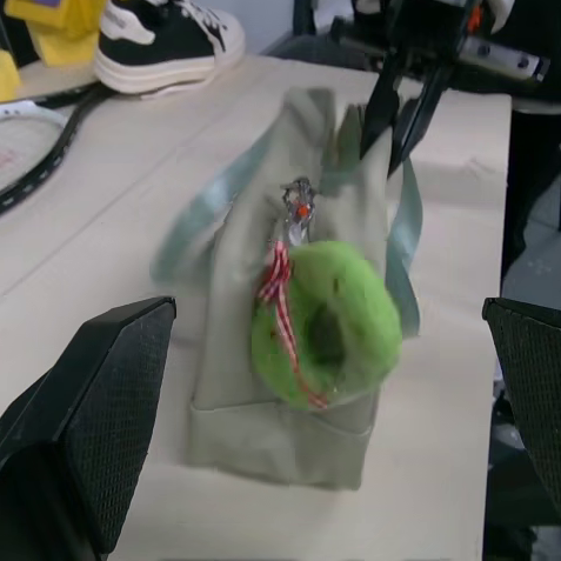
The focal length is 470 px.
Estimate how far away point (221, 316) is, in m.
0.21
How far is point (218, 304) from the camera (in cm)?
21.1
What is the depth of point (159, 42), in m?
0.63
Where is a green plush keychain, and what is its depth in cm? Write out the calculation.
Pixel: (308, 355)
Edge pixels: (326, 241), (326, 406)
Span in pixels = 406 − 241 = 165 px
Physical span ≈ 7.0 cm
Distance = focal length × physical span / span in pixels = 470 × 7.0 / 165 = 19.9 cm
